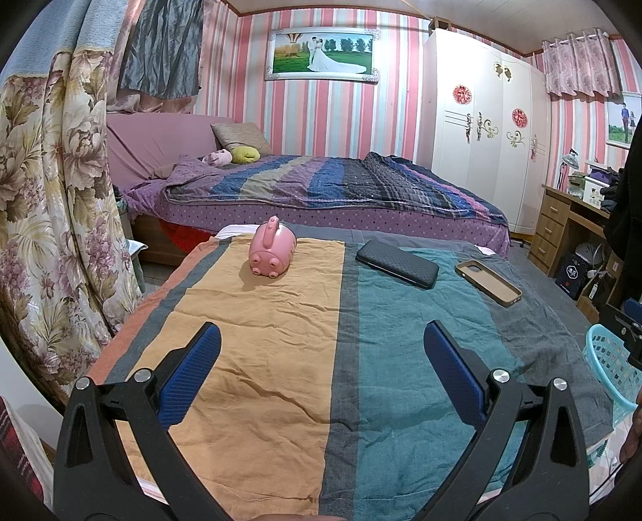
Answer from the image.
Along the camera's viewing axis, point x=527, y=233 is 2.1 m out.
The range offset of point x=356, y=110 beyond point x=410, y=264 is 2.0 m.
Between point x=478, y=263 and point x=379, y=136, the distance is 2.6 m.
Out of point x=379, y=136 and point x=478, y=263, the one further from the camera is point x=379, y=136.
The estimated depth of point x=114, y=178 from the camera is 1.1 m.
